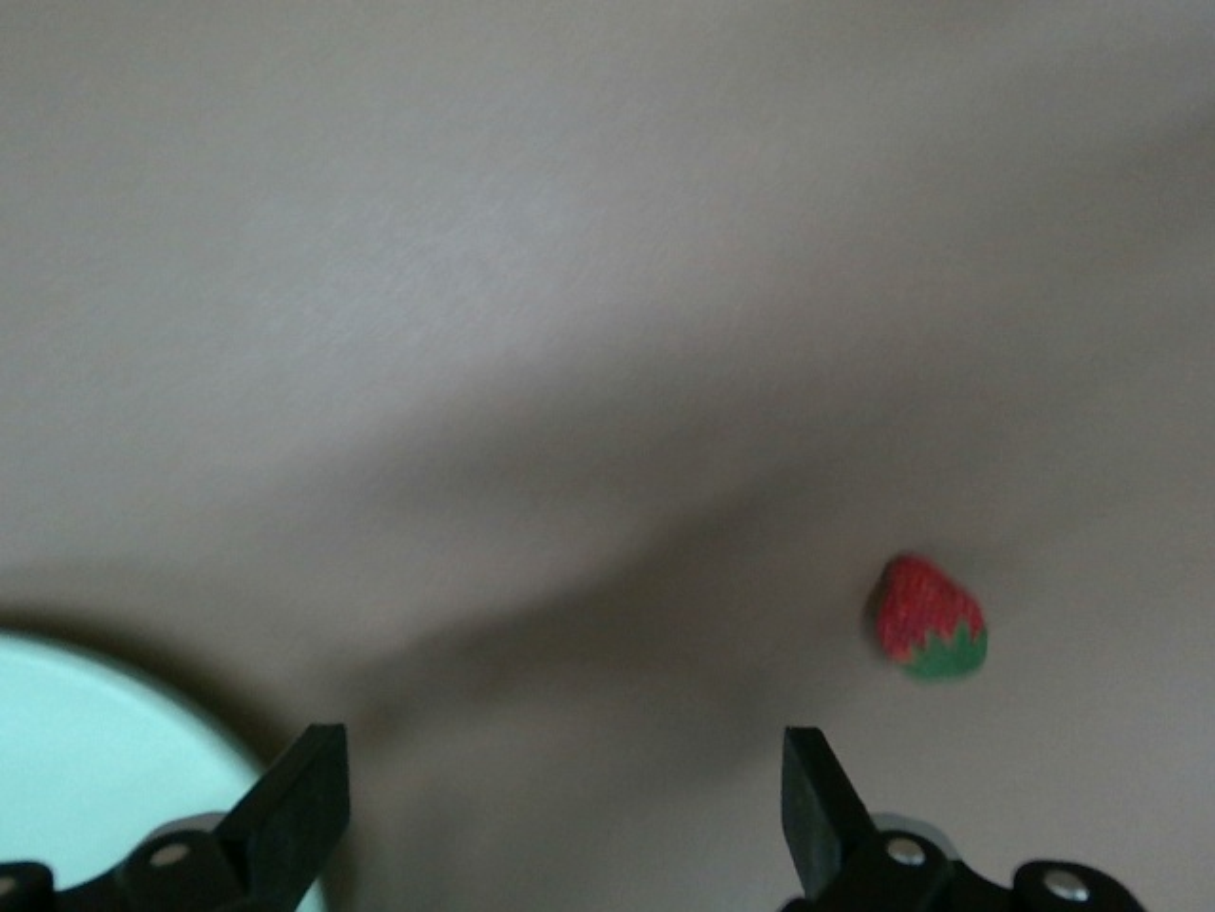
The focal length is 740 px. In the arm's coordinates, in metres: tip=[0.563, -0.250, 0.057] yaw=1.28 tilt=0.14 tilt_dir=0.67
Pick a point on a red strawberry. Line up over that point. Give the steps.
Red strawberry: pixel (931, 622)
Spot straight below the gripper: (556, 631)
Error right in the image ≈ 0.111 m
Error up in the image ≈ 0.004 m
Image right, in the arm's axes = (cos(yaw), sin(yaw)) = (cos(1.28), sin(1.28)) = (0.287, 0.958)
Image up, in the arm's axes = (-sin(yaw), cos(yaw)) = (-0.958, 0.287)
Move = error right · image right + error up · image up = 0.111 · (0.287, 0.958) + 0.004 · (-0.958, 0.287) = (0.028, 0.107) m
Target = tip + move = (0.563, -0.250) + (0.028, 0.107) = (0.591, -0.143) m
Distance to move = √(0.028² + 0.107²) = 0.111 m
Lined up to begin with (within 0.02 m)? 0.111 ≥ 0.02, so no
